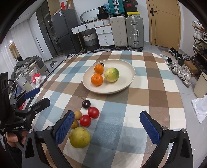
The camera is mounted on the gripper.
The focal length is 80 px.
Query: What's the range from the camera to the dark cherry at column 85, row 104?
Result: 25.8 cm.
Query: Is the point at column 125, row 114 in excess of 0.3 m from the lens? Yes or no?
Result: No.
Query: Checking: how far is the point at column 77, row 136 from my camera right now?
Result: 15.8 cm.
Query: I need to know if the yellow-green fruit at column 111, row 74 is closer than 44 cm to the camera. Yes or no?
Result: Yes.
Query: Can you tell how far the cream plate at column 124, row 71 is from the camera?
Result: 35.5 cm.
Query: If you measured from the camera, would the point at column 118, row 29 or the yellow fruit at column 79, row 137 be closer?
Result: The yellow fruit at column 79, row 137.
